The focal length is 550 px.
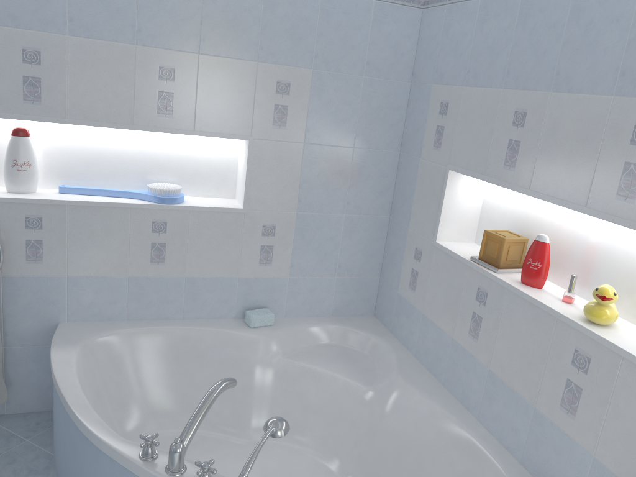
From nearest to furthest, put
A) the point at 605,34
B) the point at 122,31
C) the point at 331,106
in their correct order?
1. the point at 605,34
2. the point at 122,31
3. the point at 331,106

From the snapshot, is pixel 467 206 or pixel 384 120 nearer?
pixel 467 206

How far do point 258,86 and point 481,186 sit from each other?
1.07 m

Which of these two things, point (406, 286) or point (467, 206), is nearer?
point (467, 206)

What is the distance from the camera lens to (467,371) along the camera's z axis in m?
2.16

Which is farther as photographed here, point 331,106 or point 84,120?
point 331,106

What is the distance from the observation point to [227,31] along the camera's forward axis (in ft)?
7.64

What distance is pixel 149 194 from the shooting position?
8.13ft

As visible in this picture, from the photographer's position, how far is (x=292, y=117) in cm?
252

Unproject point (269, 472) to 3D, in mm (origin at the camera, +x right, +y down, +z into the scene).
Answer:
(-204, 978, 2305)

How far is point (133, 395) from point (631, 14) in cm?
233

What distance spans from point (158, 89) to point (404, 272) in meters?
1.39

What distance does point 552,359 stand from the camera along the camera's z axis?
174cm

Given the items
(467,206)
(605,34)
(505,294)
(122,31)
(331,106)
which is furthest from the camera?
(331,106)

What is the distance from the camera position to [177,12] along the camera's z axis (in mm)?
2250

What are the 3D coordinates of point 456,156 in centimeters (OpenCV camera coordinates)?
(57, -34, 228)

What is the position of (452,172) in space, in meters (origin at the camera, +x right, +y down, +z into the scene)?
(0.57, -0.28, 2.33)

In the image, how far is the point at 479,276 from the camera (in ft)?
6.91

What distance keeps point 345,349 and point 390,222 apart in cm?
69

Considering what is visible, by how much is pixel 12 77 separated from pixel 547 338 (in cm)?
217

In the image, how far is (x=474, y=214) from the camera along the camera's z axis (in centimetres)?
242

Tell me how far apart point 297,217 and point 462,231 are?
30.7 inches

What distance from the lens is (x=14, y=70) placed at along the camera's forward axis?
2.13 metres
